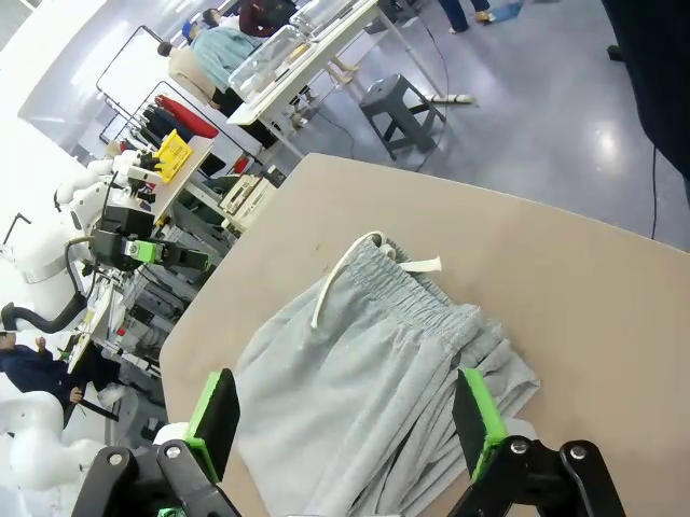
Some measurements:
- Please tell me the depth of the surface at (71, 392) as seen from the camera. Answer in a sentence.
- The camera is 2.18 m from the surface at (71, 392).
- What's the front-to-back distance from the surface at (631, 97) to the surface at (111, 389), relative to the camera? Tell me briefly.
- About 1.27 m.
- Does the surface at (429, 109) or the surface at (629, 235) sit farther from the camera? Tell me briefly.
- The surface at (429, 109), by depth.
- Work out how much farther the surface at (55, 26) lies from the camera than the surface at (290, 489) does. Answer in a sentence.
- I'd say 2.20 m.
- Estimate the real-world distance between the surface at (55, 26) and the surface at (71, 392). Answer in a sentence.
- My estimate is 3.49 m.
